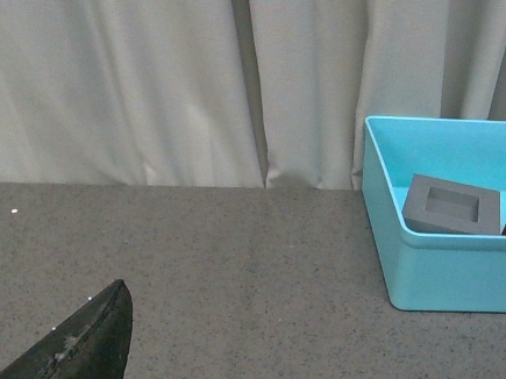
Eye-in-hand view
Which way should the end effector shift to line up with the box at <454, 279>, left or right?
right
Tell me how far into the scene the box at <454, 279> sits, measured from the camera.
42.2 cm
